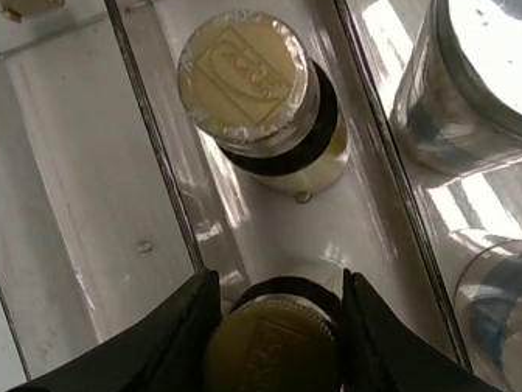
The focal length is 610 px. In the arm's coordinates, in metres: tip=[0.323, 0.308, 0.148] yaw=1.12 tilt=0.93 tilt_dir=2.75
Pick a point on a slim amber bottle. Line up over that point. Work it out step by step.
Slim amber bottle: at (271, 374)
Spot straight below the gripper: (280, 287)
Gap right in the picture ≈ 0.002 m
Gap up in the picture ≈ -0.013 m
Picture right, in the arm's axes = (cos(yaw), sin(yaw)) = (cos(1.12), sin(1.12)) = (0.436, 0.900)
Picture up, in the arm's axes = (-sin(yaw), cos(yaw)) = (-0.900, 0.436)
Move = gap right × picture right + gap up × picture up = 0.002 × (0.436, 0.900) + (-0.013) × (-0.900, 0.436) = (0.013, -0.004) m
New position = tip + move = (0.323, 0.308) + (0.013, -0.004) = (0.336, 0.304) m
Distance to move = √(0.013² + (-0.004)²) = 0.014 m
Lined up to begin with (within 0.02 m)? 0.014 < 0.02, so yes
